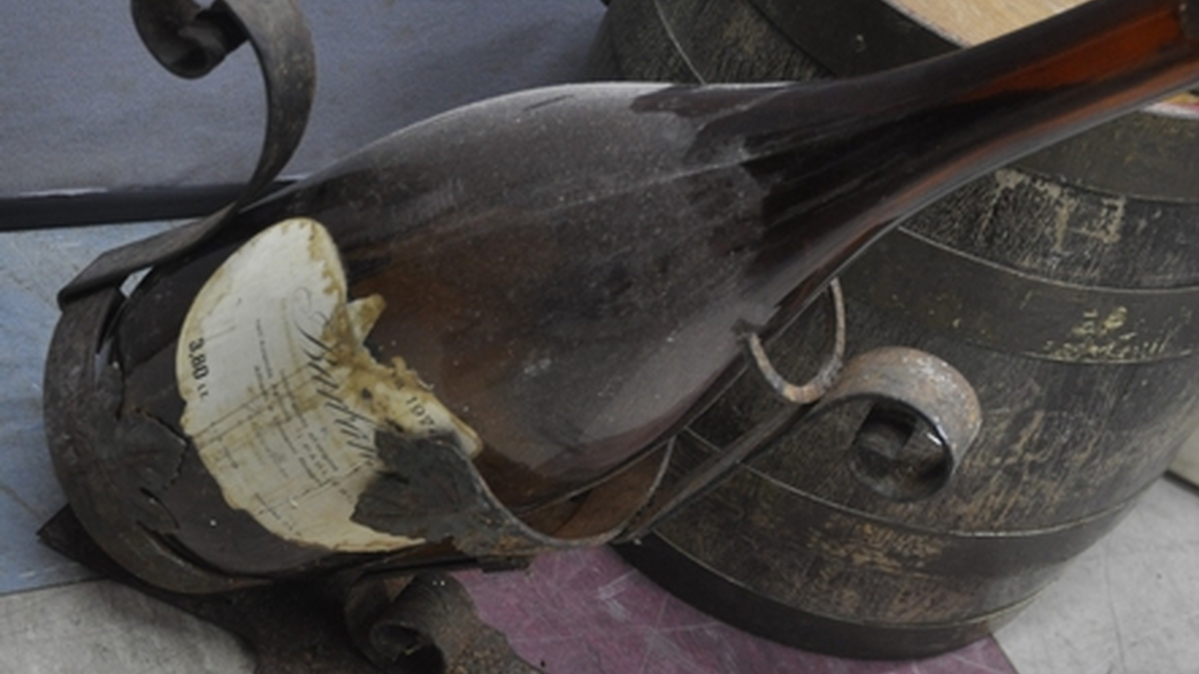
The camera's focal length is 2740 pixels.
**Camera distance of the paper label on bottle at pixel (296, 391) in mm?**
The depth is 1057 mm.

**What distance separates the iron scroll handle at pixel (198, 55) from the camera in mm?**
Roughly 1081 mm from the viewpoint.

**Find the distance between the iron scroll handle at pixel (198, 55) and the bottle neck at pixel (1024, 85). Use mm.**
Somewhere around 333 mm.

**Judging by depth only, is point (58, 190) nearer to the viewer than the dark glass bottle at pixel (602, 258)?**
nope

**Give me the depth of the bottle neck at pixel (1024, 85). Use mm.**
965 mm.

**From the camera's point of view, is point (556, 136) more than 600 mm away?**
yep

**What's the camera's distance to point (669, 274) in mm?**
I'd estimate 1037 mm.

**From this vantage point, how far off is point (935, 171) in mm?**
Around 1007 mm.

